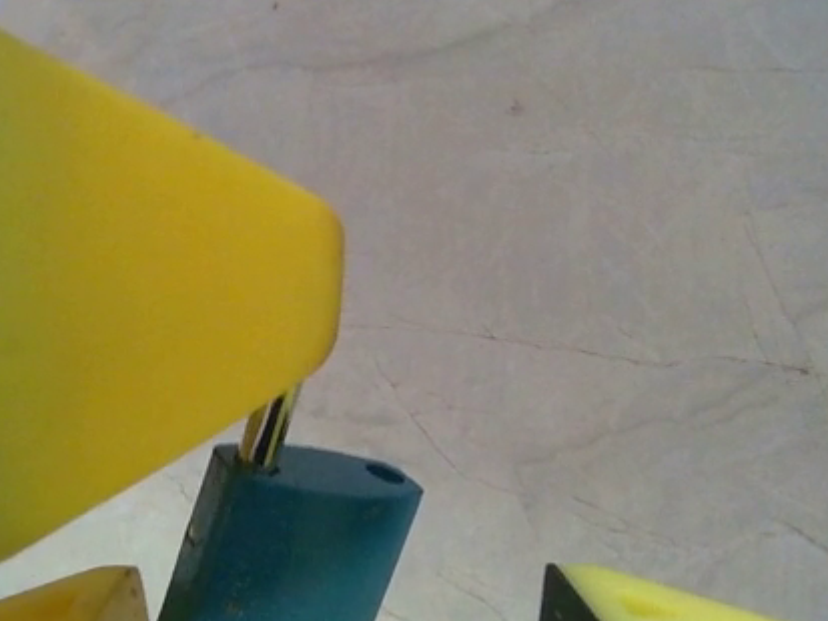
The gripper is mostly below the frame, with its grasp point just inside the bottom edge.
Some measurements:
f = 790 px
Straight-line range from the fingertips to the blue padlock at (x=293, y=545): 2 cm.
